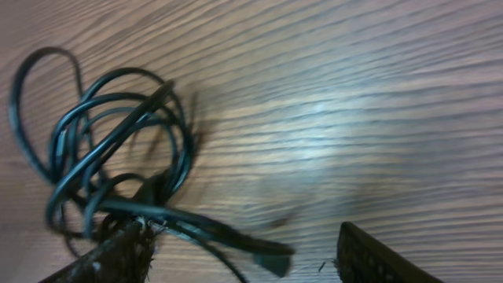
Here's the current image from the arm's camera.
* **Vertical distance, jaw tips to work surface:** 0.090 m
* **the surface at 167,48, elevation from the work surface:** 0.000 m
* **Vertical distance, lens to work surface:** 0.181 m
